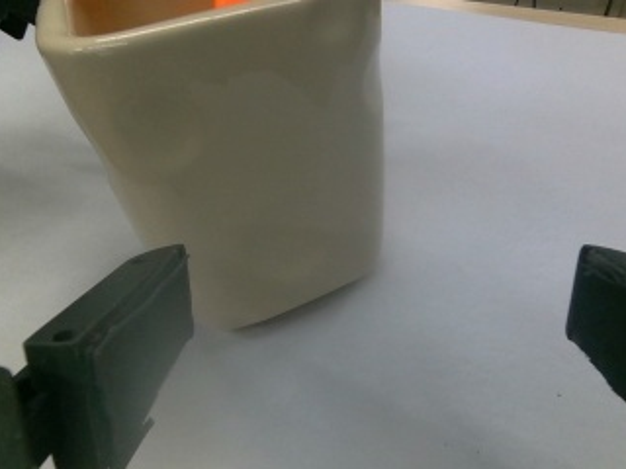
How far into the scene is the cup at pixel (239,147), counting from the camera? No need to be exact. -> 11 cm
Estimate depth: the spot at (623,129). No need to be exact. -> 22 cm
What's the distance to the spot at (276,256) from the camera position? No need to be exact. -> 14 cm
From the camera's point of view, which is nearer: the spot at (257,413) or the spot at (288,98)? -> the spot at (288,98)
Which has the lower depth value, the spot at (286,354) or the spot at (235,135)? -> the spot at (235,135)
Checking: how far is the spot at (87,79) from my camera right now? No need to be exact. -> 9 cm
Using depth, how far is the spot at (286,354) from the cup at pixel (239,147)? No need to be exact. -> 8 cm
